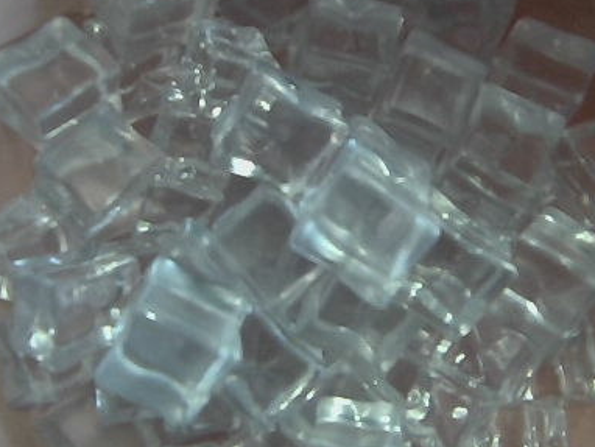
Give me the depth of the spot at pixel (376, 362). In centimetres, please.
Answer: 17.4 cm
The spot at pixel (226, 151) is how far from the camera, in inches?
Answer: 6.4 in
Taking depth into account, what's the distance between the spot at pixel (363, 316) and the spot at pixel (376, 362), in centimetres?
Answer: 1.2 cm
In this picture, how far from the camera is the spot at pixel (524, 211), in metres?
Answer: 0.165 m
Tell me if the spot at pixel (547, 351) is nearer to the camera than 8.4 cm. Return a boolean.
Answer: false
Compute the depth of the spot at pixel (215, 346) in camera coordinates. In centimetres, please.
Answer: 14.8 cm
